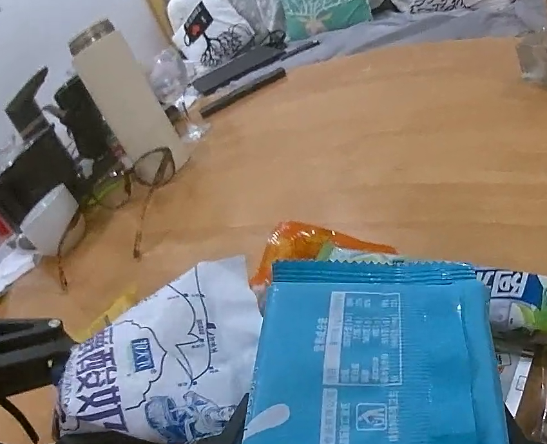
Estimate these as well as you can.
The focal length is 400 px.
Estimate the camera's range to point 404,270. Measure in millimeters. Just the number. 115
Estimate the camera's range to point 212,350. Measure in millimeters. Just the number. 142
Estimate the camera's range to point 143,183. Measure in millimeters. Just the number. 463
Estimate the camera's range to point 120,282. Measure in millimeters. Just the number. 318
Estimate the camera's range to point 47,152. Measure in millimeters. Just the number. 509
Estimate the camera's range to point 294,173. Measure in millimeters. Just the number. 321
